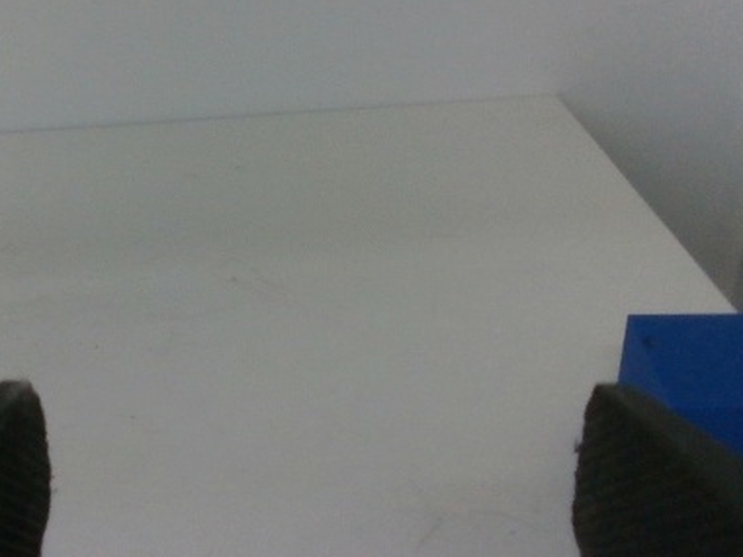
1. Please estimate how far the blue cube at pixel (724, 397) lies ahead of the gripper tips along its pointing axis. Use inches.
5.6
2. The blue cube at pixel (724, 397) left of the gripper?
No.
